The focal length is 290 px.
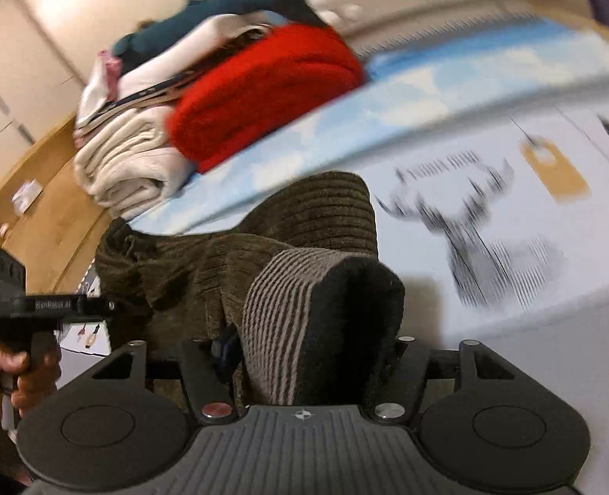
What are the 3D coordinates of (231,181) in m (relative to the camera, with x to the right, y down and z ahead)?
(-0.184, -0.166, 0.709)

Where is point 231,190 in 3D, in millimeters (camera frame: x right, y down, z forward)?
(-171, -135, 665)

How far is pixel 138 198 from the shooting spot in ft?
3.213

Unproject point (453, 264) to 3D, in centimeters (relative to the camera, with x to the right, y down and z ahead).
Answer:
(14.9, 1.6, 26.6)

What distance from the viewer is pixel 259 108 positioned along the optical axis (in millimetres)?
712

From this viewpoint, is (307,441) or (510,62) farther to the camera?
(510,62)

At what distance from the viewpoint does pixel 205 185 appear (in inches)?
31.77

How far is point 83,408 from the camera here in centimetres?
4.5

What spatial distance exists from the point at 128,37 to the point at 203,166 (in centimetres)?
67.2

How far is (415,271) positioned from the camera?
0.941 feet

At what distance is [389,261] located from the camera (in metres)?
0.313

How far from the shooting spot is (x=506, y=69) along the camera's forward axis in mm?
426

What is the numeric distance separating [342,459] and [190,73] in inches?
38.32

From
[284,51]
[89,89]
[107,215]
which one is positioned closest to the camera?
[284,51]

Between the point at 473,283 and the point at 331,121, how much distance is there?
20.07 inches

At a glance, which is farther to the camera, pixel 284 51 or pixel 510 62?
pixel 284 51

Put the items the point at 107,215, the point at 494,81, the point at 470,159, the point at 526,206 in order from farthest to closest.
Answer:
the point at 107,215, the point at 494,81, the point at 470,159, the point at 526,206

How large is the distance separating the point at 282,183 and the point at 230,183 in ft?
0.692

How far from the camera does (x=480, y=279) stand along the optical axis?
239mm

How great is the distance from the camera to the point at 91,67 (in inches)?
40.86

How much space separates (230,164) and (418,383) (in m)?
0.820

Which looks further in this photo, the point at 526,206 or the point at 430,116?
the point at 430,116

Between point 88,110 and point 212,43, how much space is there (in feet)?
1.987
